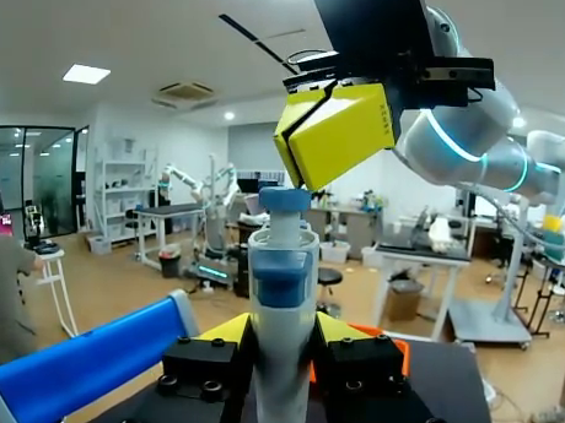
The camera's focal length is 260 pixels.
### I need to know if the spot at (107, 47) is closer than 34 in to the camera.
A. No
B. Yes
A.

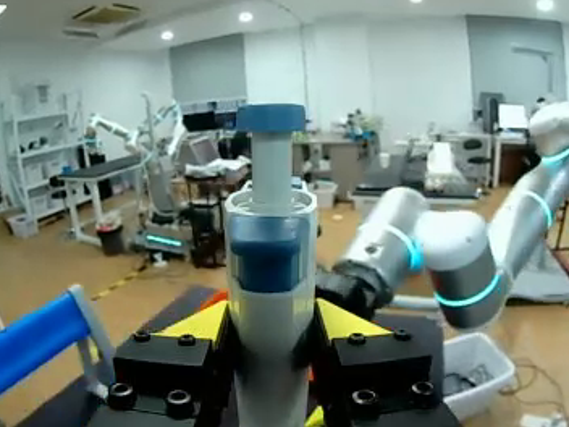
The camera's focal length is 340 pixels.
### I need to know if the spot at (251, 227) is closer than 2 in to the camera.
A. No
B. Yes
A.

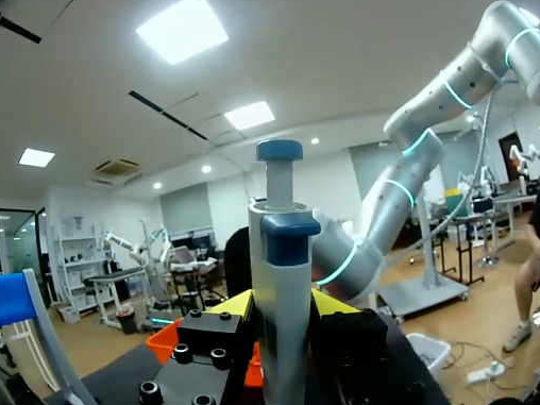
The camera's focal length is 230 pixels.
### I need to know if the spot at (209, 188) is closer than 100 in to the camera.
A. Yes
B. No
B.

